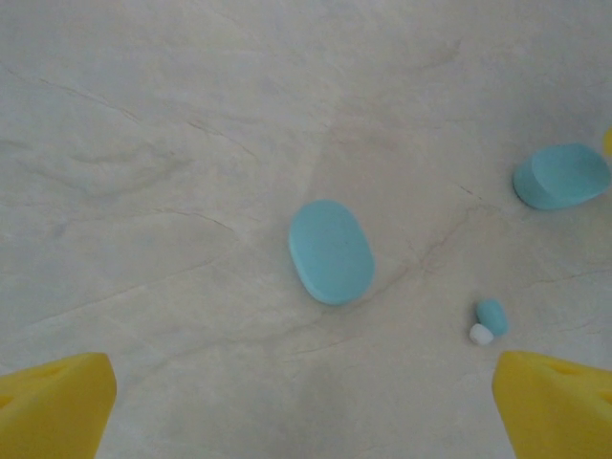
proximity winner the point at (518, 211) vs the point at (342, 324):
The point at (342, 324).
distance camera to the point at (103, 88):
0.252 m.
farther target (the point at (592, 39), the point at (54, 242)):
The point at (592, 39).
